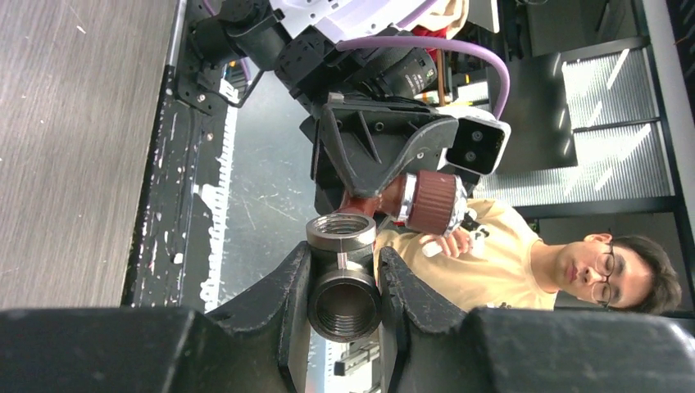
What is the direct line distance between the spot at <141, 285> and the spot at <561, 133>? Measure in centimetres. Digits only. 405
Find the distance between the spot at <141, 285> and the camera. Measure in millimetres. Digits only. 400
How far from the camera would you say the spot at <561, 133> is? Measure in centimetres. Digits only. 357
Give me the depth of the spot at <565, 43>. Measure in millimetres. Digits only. 4095
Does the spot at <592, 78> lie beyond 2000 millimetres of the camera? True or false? True
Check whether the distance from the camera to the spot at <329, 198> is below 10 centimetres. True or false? False
